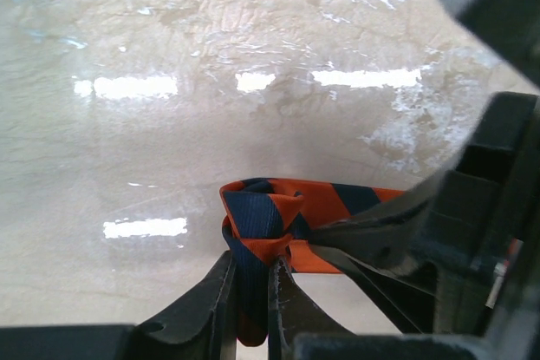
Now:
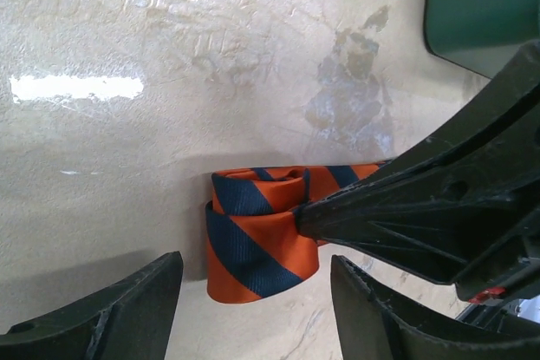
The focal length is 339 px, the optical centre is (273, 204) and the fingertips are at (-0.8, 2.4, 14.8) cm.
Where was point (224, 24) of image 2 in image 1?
[274, 60]
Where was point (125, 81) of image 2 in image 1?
[178, 118]
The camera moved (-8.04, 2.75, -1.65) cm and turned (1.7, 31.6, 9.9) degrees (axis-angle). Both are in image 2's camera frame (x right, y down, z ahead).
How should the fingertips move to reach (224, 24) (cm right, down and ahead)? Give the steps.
Match in image 1: (274, 60)
Lens distortion: small
With the camera's turn undone = (274, 60) rotated by (-1.7, -31.6, -9.9) degrees = (37, 66)
Parallax in x = 37 − 224 = -187 px
Pixels from centre = 37 − 273 = -236 px
Depth = (focal length × move right − pixels from centre × move ahead) ÷ parallax = (339 × (-8.04) − (-236) × (-1.65)) ÷ (-187) = (-2725.56 − 389.4) ÷ (-187) = -3114.96 ÷ (-187) = 16.7 cm
Right of the camera ≈ -2.5 cm
Down from the camera ≈ -9.0 cm
Offset = (right, down, depth) − fingertips = (-2.5, -9.0, 16.7) − (-0.8, 2.4, 14.8) = (-1.7, -11.4, 1.9) cm
Would the fingertips close on that exact spot? no
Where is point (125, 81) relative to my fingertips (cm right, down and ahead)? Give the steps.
Match in image 1: (178, 118)
Lens distortion: small
With the camera's turn undone = (178, 118) rotated by (-1.7, -31.6, -9.9) degrees = (-113, 140)
Parallax in x = -113 − 125 = -238 px
Pixels from centre = -113 − 273 = -386 px
Depth = (focal length × move right − pixels from centre × move ahead) ÷ parallax = (339 × (-8.04) − (-386) × (-1.65)) ÷ (-238) = (-2725.56 − 636.9) ÷ (-238) = -3362.46 ÷ (-238) = 14.1 cm
Right of the camera = (x − centre x) × depth ÷ focal length = (125 − 273) × 14.1 ÷ 339 = -6.2 cm
Down from the camera = (y − centre y) × depth ÷ focal length = (81 − 204) × 14.1 ÷ 339 = -5.1 cm
Offset = (right, down, depth) − fingertips = (-6.2, -5.1, 14.1) − (-0.8, 2.4, 14.8) = (-5.4, -7.5, -0.7) cm
Would the fingertips close on that exact spot? no
